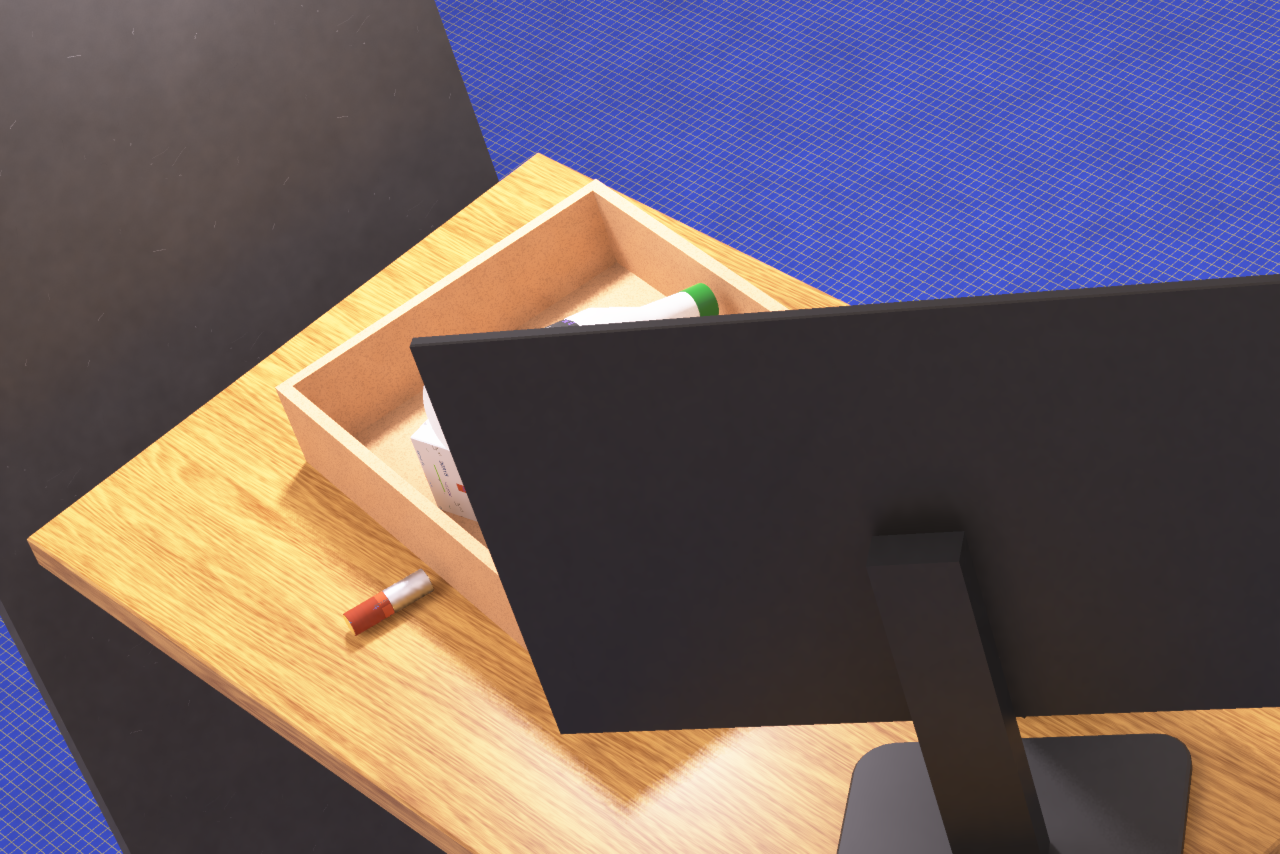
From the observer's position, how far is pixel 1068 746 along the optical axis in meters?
2.37

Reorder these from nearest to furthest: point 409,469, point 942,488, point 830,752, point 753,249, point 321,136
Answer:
1. point 942,488
2. point 830,752
3. point 409,469
4. point 321,136
5. point 753,249

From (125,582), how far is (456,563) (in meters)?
0.29

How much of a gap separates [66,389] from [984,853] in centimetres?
95.5

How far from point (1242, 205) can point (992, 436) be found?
6.649 ft

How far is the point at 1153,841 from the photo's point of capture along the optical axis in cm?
228.9

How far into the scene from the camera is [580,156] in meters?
4.43

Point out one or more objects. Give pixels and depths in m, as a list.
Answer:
- battery (388,602): 2.630 m

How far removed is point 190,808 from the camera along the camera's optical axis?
3168 millimetres

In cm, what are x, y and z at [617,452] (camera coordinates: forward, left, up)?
(215.1, 1.3, -1.5)

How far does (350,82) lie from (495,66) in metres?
1.64

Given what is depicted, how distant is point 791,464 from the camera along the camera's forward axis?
213.2 centimetres

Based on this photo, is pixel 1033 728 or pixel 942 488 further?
pixel 1033 728

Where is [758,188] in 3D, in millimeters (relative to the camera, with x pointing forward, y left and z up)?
(4293, -137, 276)

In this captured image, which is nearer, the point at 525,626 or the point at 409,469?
the point at 525,626

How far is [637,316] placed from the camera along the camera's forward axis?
2.67 metres

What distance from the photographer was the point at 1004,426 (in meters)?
2.08

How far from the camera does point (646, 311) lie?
2682 mm
